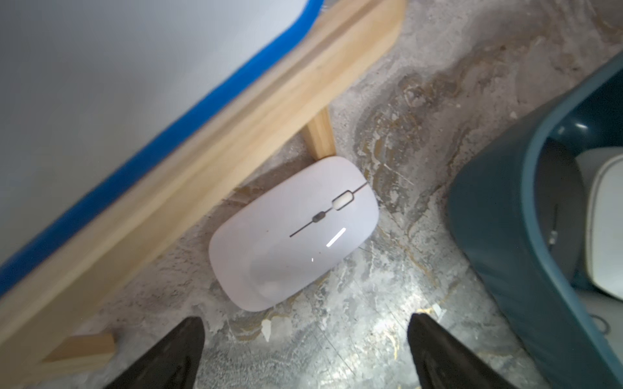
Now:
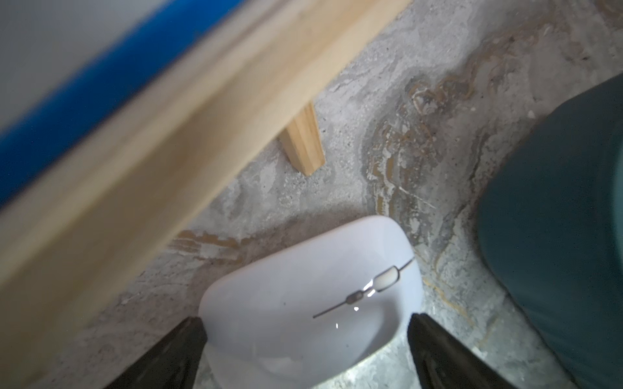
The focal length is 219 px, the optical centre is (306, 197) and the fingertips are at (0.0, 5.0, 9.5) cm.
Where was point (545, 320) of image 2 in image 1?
[496, 283]
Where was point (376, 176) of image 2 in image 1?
[365, 153]
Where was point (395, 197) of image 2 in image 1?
[379, 172]
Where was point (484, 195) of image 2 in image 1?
[456, 177]
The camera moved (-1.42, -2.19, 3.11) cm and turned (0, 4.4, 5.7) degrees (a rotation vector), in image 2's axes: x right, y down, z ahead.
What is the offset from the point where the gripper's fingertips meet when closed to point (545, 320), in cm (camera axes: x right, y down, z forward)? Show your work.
In image 1: (496, 283)
Lens distortion: small
Without the rotation = (496, 283) rotated by (0, -4.4, -5.7) degrees = (475, 260)
Shift in x = 475 − 545 = -70 px
Pixels from centre = 475 − 306 = 169 px
Depth = (focal length × move right − pixels from centre × move ahead) / shift = (219 × (-1.42) − 169 × 3.11) / (-70) = (-310.98 − 525.59) / (-70) = -836.57 / (-70) = 12.0 cm
Right of the camera ≈ 13.2 cm
Down from the camera ≈ 6.3 cm
Offset = (right, down, depth) − fingertips = (13.2, 6.3, 12.0) − (0.0, 5.0, 9.5) = (13.2, 1.3, 2.5) cm
Between the fingers? no
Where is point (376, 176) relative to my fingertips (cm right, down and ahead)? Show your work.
In image 1: (365, 153)
Lens distortion: small
Without the rotation = (365, 153) rotated by (0, -4.4, -5.7) degrees = (343, 149)
Shift in x = 343 − 376 = -33 px
Pixels from centre = 343 − 306 = 37 px
Depth = (focal length × move right − pixels from centre × move ahead) / shift = (219 × (-1.42) − 37 × 3.11) / (-33) = (-310.98 − 115.07) / (-33) = -426.05 / (-33) = 12.9 cm
Right of the camera = (x − centre x) × depth / focal length = (376 − 306) × 12.9 / 219 = 4.1 cm
Down from the camera = (y − centre y) × depth / focal length = (176 − 197) × 12.9 / 219 = -1.2 cm
Offset = (right, down, depth) − fingertips = (4.1, -1.2, 12.9) − (0.0, 5.0, 9.5) = (4.1, -6.2, 3.4) cm
Between the fingers? no
